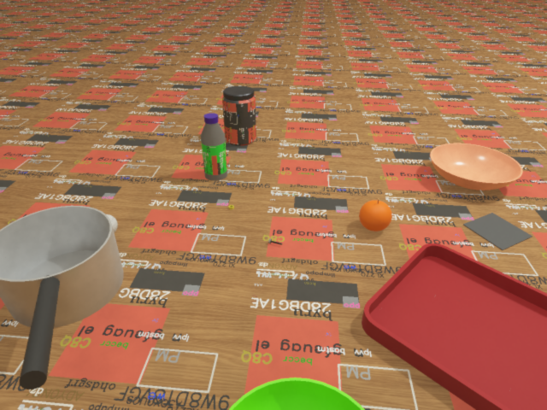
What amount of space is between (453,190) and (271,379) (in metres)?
0.605

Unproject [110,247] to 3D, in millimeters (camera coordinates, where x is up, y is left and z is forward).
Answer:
(-62, 239, 562)

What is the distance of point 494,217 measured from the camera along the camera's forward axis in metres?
0.765

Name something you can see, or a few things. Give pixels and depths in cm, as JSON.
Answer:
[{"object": "pot", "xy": [49, 254], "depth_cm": 64.8}, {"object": "jar", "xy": [239, 115], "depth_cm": 97.8}, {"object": "bottle", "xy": [214, 149], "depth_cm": 83.3}, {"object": "bowl", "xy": [475, 166], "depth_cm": 92.8}]

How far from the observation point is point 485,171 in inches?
35.92

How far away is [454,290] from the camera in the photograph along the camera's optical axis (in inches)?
23.62

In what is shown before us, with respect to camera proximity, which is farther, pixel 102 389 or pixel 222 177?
pixel 222 177

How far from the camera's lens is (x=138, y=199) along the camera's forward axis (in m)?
0.812

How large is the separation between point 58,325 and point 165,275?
16.2 cm

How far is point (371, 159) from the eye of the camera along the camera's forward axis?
97.3 centimetres

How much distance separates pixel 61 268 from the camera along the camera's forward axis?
63.2cm

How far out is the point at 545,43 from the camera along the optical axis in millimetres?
2147

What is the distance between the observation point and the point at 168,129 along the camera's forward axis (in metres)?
1.118

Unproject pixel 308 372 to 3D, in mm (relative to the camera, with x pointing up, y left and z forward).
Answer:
(-213, -45, 486)

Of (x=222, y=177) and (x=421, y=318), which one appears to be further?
(x=222, y=177)

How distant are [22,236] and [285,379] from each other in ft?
1.541

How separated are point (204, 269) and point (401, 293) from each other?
31.7 centimetres

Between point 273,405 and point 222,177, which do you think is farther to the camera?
point 222,177
